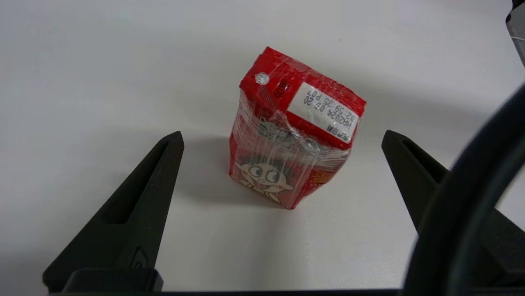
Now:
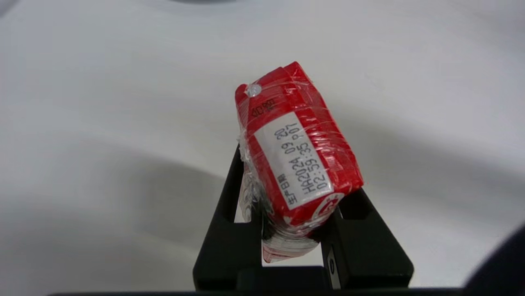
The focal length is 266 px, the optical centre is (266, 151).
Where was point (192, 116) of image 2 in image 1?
[134, 80]
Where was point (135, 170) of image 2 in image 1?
[65, 143]
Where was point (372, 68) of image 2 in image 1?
[329, 25]
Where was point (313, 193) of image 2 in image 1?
moved
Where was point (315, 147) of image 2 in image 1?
moved
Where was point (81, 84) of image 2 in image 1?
out of view
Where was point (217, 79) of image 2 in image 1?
[162, 42]
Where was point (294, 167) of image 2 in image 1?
moved
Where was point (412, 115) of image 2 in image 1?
[376, 65]
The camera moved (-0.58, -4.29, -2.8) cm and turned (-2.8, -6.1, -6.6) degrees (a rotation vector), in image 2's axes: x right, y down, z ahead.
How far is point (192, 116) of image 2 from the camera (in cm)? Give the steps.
Match in image 1: (134, 80)
Lens distortion: small
With the camera's turn undone = (134, 80) rotated by (2.8, 6.1, 6.6) degrees = (175, 57)
Parallax in y = 57 - 116 = -59 px
Pixels from centre = 57 - 151 = -94 px
Depth = (focal length × move down - pixels from centre × move ahead) / parallax = (266 × (-4.29) - (-94) × (-2.8)) / (-59) = (-1141.14 - 263.2) / (-59) = -1404.34 / (-59) = 23.8 cm
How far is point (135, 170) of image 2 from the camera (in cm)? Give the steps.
Match in image 1: (65, 143)
Lens distortion: small
With the camera's turn undone = (65, 143) rotated by (2.8, 6.1, 6.6) degrees = (108, 111)
Parallax in y = 111 - 170 = -59 px
Pixels from centre = 111 - 151 = -40 px
Depth = (focal length × move down - pixels from centre × move ahead) / parallax = (266 × (-4.29) - (-40) × (-2.8)) / (-59) = (-1141.14 - 112) / (-59) = -1253.14 / (-59) = 21.2 cm
